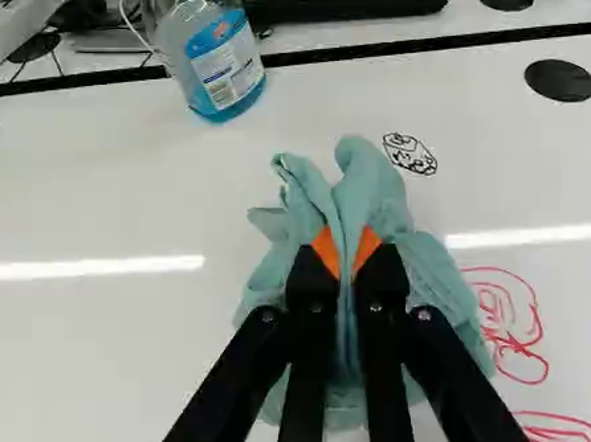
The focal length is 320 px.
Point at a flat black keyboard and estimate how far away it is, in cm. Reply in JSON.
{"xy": [339, 0], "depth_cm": 52.1}
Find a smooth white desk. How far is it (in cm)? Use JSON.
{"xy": [81, 367], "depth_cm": 25.9}
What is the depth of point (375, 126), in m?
0.398
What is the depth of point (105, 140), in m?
0.409
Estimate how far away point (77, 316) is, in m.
0.283
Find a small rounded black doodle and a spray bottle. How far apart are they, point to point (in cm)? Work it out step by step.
Small rounded black doodle: pixel (411, 154), depth: about 37.0 cm
Spray bottle: pixel (223, 70), depth: about 36.9 cm
Offset across the image: about 24.1 cm
Depth offset = 37.0 - 36.9 = 0.1 cm
Distance = sqrt(offset across the image^2 + depth offset^2) = sqrt(24.1^2 + 0.1^2) = 24.1 cm
